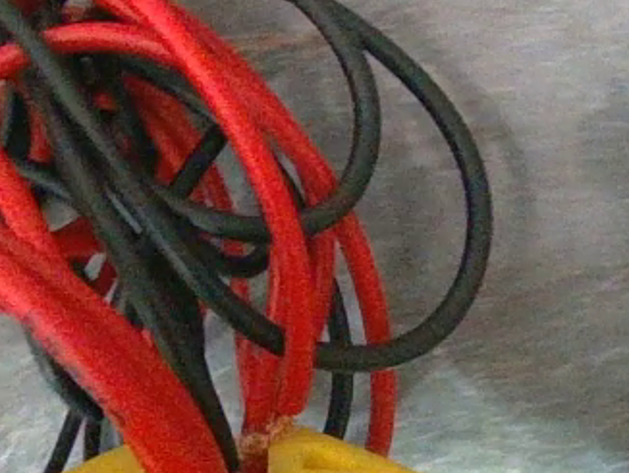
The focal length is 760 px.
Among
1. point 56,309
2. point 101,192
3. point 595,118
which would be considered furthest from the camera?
point 595,118

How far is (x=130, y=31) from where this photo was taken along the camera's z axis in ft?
0.286

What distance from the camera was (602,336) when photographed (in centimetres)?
11.2

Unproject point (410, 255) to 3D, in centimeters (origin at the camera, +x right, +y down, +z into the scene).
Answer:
(1.5, 0.3, 12.2)

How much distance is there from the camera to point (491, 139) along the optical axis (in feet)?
0.379

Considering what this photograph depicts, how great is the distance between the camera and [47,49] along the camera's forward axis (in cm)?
8.2

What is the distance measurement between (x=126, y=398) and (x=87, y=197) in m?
0.027

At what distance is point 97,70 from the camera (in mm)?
100

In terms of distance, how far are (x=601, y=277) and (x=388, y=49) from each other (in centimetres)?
4.5

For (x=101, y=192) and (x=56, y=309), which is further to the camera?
(x=101, y=192)

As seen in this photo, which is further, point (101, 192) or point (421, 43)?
point (421, 43)

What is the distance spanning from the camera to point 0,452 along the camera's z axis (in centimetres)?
16.4

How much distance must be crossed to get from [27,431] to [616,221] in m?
0.123

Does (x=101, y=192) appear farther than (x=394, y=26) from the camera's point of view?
No

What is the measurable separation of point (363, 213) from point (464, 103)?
0.078 feet

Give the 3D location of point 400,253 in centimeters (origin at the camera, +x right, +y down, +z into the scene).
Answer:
(1.3, 0.3, 12.3)

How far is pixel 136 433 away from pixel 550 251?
73 mm

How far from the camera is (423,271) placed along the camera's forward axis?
0.122m

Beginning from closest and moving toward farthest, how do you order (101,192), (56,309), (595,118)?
(56,309)
(101,192)
(595,118)

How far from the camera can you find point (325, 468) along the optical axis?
8.1 centimetres

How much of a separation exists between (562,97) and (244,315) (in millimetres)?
58

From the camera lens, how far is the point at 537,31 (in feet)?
0.365

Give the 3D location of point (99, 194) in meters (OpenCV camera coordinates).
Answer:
(-0.023, -0.005, 0.080)
